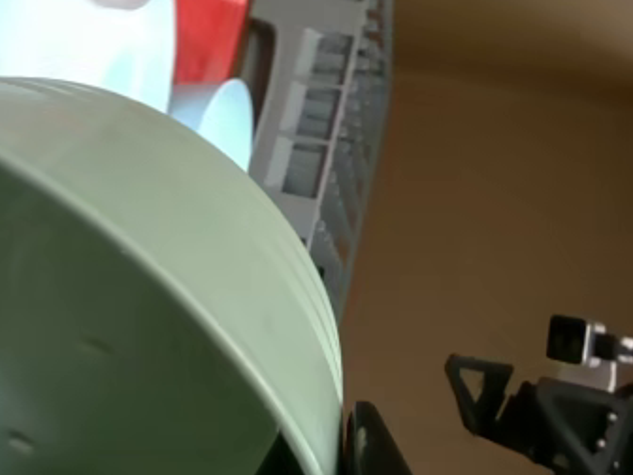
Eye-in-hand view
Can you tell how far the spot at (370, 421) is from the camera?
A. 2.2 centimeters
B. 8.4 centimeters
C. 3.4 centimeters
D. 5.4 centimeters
B
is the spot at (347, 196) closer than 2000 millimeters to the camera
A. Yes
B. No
A
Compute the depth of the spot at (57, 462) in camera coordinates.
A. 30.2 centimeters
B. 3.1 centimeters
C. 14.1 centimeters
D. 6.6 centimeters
C
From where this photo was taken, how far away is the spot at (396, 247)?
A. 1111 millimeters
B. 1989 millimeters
A
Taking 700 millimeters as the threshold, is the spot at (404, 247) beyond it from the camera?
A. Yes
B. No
A
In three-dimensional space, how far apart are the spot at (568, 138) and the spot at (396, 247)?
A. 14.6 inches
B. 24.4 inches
A
